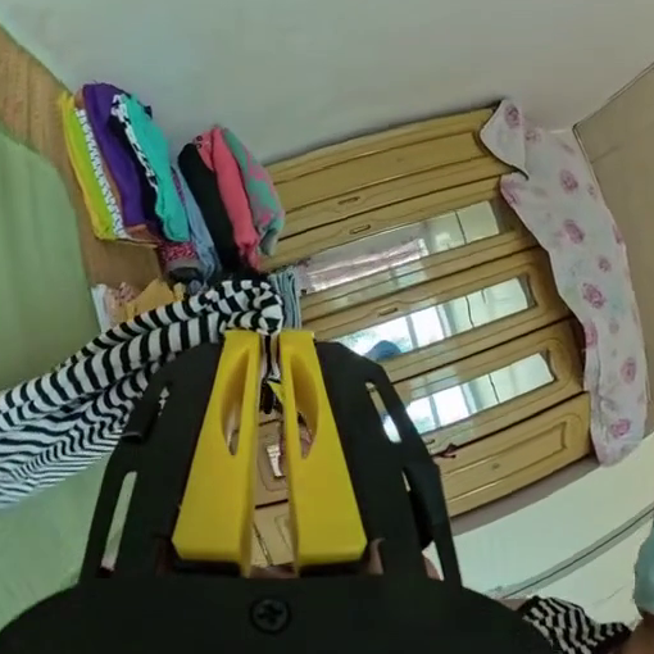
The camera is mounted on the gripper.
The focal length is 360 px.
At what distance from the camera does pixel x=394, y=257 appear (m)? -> I'd say 1.442 m.
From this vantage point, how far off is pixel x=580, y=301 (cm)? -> It's 132.0 cm away.
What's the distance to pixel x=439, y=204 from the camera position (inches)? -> The camera is 55.5 in from pixel x=439, y=204.
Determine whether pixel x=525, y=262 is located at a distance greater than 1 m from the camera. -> Yes.
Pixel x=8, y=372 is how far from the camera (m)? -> It's roughly 0.308 m from the lens.
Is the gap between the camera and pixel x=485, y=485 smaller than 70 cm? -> No.
